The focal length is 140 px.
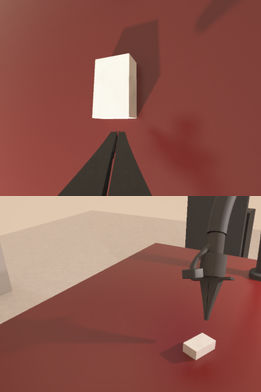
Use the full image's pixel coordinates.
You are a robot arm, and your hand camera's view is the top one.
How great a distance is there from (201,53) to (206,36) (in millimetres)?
20

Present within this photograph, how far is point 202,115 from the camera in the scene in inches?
5.34

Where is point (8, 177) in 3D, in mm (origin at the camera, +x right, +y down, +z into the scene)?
(-185, 121, 213)

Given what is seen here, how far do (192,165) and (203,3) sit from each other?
0.17 meters

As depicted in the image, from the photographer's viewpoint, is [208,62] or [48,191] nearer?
[208,62]

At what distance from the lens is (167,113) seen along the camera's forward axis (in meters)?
0.15

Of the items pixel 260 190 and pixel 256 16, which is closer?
pixel 260 190

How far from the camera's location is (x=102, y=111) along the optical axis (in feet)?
0.48

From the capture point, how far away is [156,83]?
157 millimetres

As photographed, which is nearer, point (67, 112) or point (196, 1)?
point (196, 1)

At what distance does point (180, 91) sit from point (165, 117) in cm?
3.1

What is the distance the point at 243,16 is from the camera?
0.453 feet

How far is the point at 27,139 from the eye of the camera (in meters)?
0.21

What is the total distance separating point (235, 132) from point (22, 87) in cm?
30.6

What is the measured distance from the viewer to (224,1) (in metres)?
0.15

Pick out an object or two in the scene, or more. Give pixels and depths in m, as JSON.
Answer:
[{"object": "block", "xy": [115, 87], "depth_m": 0.147}]

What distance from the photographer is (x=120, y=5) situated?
0.641ft

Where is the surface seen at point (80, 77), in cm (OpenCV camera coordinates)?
(-7.1, -2.9, 19.8)
